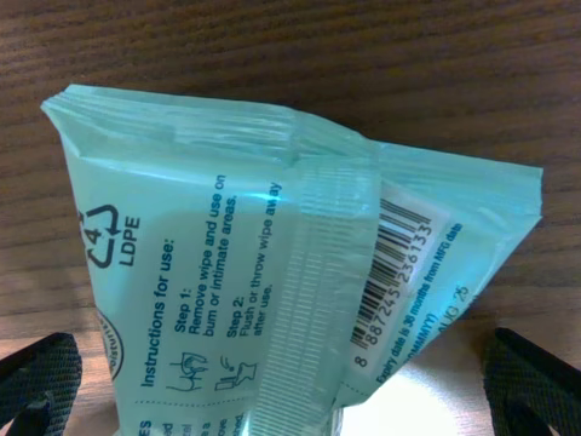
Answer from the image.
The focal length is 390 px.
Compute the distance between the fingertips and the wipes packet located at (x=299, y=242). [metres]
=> 0.046
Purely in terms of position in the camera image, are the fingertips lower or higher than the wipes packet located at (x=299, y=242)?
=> lower
